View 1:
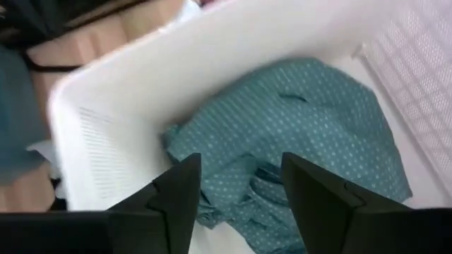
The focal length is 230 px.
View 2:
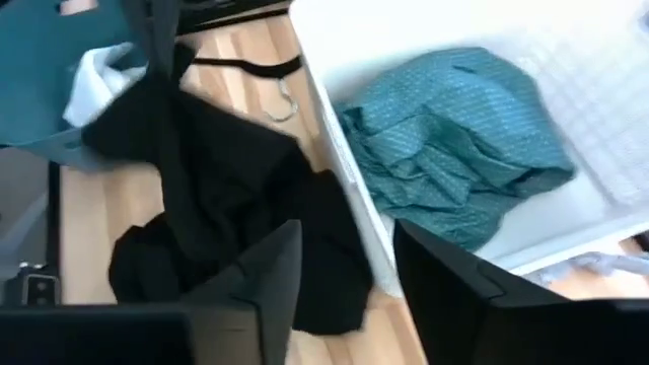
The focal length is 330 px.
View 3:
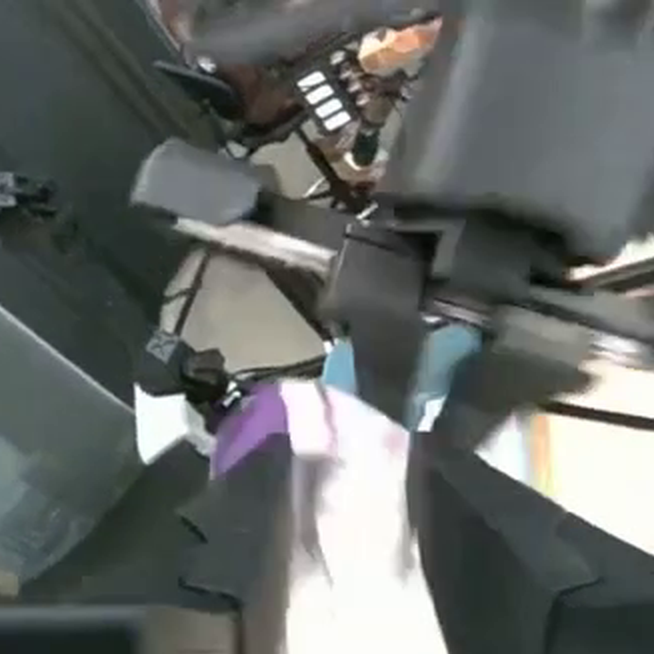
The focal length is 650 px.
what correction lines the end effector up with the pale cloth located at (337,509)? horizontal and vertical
0.2 in to the left and 0.4 in down
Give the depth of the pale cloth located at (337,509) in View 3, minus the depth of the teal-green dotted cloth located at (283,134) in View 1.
-4.5 in
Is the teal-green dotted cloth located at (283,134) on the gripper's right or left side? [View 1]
right
